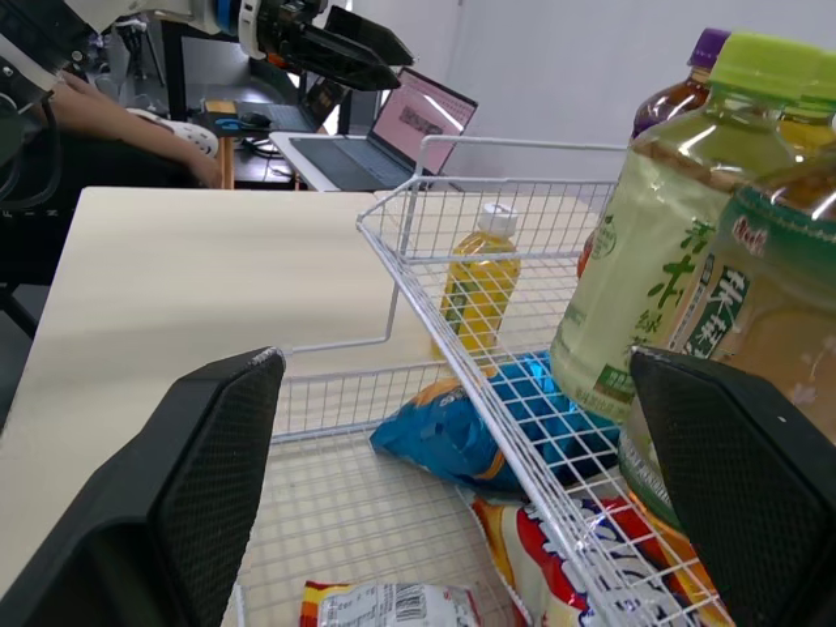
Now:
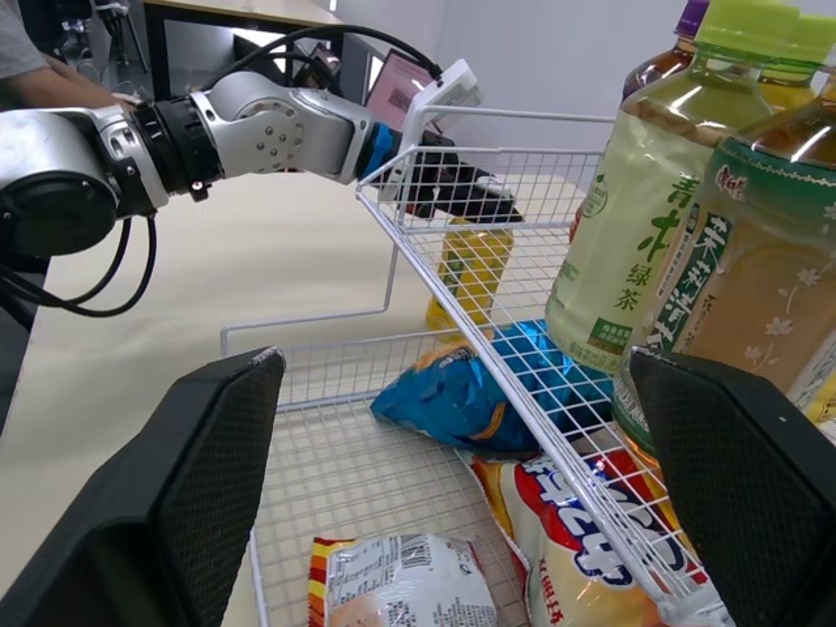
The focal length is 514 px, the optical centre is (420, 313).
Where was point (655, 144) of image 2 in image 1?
[666, 186]
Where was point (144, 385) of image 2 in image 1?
[139, 413]
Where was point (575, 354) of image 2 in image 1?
[580, 400]
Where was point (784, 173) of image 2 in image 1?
[808, 231]
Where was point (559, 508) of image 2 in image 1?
[562, 561]
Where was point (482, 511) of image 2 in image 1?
[483, 553]
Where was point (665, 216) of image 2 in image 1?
[677, 262]
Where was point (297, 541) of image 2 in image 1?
[288, 583]
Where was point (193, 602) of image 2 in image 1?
on the gripper
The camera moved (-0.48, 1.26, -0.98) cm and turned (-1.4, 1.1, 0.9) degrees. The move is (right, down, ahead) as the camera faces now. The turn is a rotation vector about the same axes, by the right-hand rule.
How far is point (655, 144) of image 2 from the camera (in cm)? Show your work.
In image 1: (666, 186)
Lens distortion: small
With the camera's turn undone = (666, 186) rotated by (1.4, -1.1, -0.9) degrees = (653, 170)
Shift in y = 170 - 144 = 26 px
Pixels from centre = 170 - 313 = -143 px
Depth = (focal length * move down - pixels from centre * move ahead) / shift = (514 * 1.26 - (-143) * (-0.98)) / 26 = (647.64 - 140.14) / 26 = 507.5 / 26 = 19.5 cm
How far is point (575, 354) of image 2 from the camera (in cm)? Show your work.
In image 1: (580, 400)
Lens distortion: small
With the camera's turn undone = (580, 400) rotated by (1.4, -1.1, -0.9) degrees = (570, 384)
Shift in y = 384 - 354 = 30 px
Pixels from centre = 384 - 313 = 71 px
Depth = (focal length * move down - pixels from centre * move ahead) / shift = (514 * 1.26 - 71 * (-0.98)) / 30 = (647.64 - (-69.58)) / 30 = 717.22 / 30 = 23.9 cm
